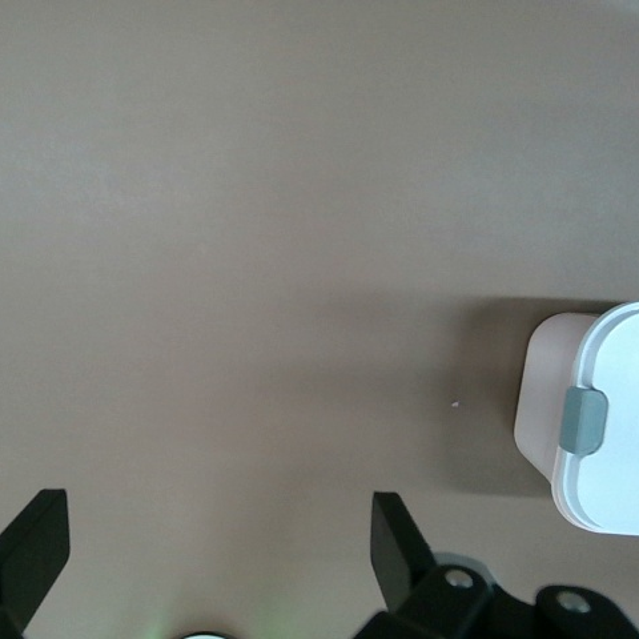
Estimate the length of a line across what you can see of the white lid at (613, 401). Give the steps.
Physical size ≈ 23.0 cm
Edges: (613, 309), (613, 531)
Size in pixels = 531 - 309 = 222 px
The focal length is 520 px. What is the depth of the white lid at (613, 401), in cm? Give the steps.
Depth = focal length * physical size / size in pixels = 520 * 23.0 / 222 = 53.9 cm
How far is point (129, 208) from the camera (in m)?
0.605
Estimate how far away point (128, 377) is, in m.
0.642
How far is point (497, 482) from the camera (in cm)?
67.7
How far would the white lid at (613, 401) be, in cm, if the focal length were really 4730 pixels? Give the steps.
Depth = focal length * physical size / size in pixels = 4730 * 23.0 / 222 = 490.0 cm
